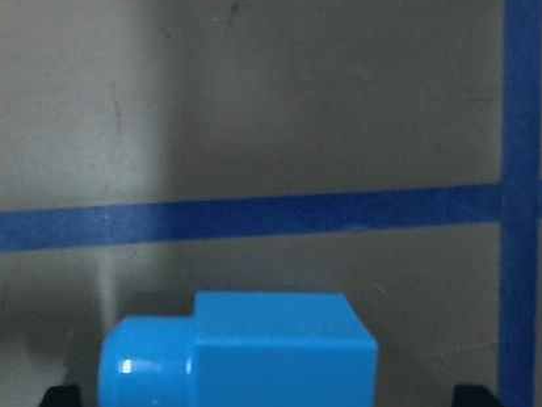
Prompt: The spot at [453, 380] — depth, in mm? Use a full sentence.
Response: In camera coordinates, the spot at [453, 380] has a depth of 166 mm.

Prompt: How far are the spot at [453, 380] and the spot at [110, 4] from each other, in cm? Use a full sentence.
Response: Going straight from the spot at [453, 380] to the spot at [110, 4] covers 12.9 cm.

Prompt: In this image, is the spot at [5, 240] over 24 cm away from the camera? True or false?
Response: False

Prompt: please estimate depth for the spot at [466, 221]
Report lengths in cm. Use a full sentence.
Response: The distance between the lens and the spot at [466, 221] is 15.9 cm.

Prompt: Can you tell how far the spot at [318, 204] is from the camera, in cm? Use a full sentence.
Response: From the viewpoint of this photo, the spot at [318, 204] is 15.4 cm away.

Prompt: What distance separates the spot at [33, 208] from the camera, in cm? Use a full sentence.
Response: The estimated depth of the spot at [33, 208] from the camera is 14.5 cm.

